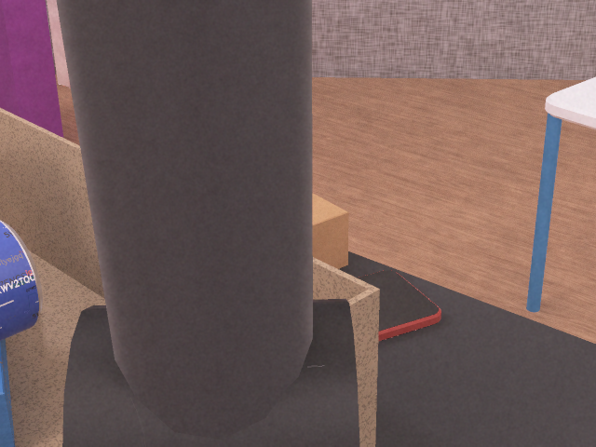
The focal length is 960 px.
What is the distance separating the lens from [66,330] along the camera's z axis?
26.67 inches

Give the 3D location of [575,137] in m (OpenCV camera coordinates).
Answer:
(0.825, -0.257, 2.829)

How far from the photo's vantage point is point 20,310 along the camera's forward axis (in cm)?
57.4

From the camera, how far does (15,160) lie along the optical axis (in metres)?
0.75

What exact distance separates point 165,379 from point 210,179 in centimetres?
7.3

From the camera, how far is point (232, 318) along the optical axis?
0.27m

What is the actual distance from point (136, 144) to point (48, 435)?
1.254 ft

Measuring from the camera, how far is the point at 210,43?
0.732 ft

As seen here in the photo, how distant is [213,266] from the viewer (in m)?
0.26

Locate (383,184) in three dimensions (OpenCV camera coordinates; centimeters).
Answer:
(22.7, -10.3, 254.6)

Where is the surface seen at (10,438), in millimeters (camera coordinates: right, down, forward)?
(-165, 123, 555)

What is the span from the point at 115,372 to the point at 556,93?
162.4 centimetres

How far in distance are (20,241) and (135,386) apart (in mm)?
306

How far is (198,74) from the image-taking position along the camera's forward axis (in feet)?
0.74

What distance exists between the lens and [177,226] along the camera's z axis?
0.25 m

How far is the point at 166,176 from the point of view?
0.798ft
